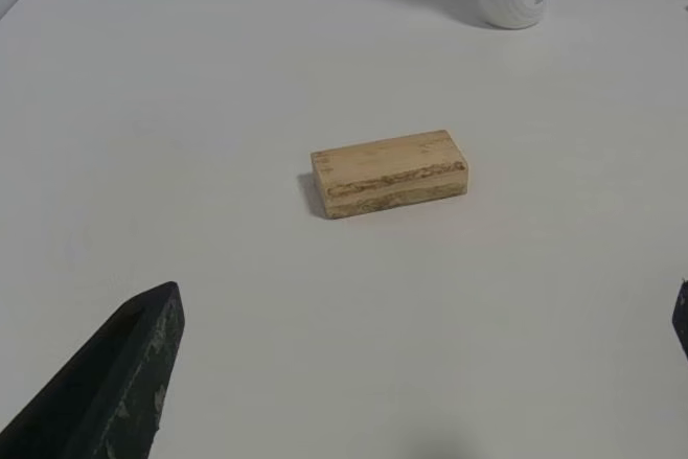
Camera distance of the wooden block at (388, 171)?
32.3 centimeters
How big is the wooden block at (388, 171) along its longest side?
7.4 centimeters
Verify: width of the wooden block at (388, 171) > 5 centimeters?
no
